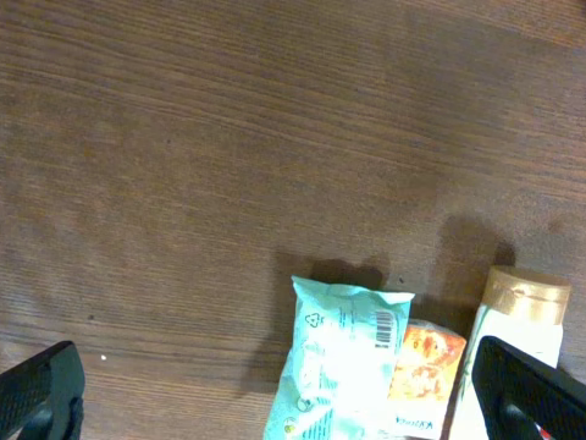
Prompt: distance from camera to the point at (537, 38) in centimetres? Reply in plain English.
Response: Along the camera's viewing axis, the point at (537, 38) is 28.5 cm out.

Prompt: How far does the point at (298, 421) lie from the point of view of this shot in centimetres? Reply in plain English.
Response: In this image, the depth of the point at (298, 421) is roughly 24.7 cm.

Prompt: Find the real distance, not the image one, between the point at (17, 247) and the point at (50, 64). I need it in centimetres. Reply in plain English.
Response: A straight line from the point at (17, 247) to the point at (50, 64) would be 11.8 cm long.

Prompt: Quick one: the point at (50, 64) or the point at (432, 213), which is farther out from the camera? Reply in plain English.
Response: Given the point at (432, 213) and the point at (50, 64), the farther one from the lens is the point at (432, 213).

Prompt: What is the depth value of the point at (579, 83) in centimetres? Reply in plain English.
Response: The image puts the point at (579, 83) at a depth of 29.3 cm.

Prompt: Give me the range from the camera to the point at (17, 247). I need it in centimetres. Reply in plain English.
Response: The camera sees the point at (17, 247) at a depth of 24.7 cm.

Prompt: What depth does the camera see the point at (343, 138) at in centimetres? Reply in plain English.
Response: In this image, the depth of the point at (343, 138) is roughly 27.1 cm.

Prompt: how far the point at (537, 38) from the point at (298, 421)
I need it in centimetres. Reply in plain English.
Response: The segment joining the point at (537, 38) and the point at (298, 421) has a length of 30.9 cm.

